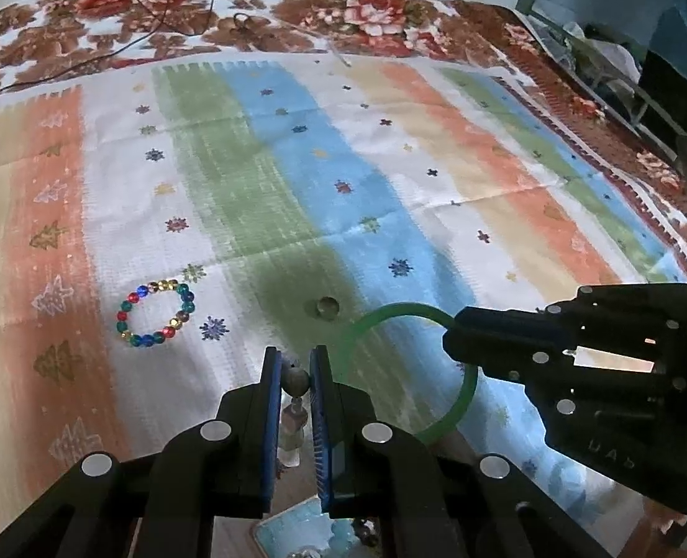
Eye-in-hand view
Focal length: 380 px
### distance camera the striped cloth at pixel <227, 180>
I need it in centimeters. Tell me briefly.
39.1cm or so.

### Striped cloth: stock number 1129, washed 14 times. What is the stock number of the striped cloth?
1129

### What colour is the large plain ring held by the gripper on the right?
Green

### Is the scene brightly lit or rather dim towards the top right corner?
Rather dim

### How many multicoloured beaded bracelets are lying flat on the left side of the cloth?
One

